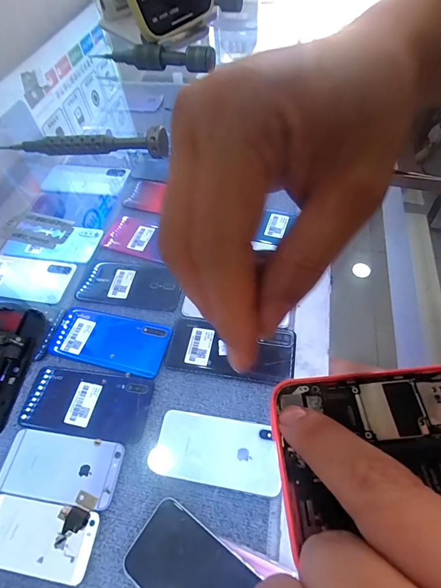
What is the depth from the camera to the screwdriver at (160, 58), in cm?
26.3
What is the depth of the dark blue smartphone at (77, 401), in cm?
40.1
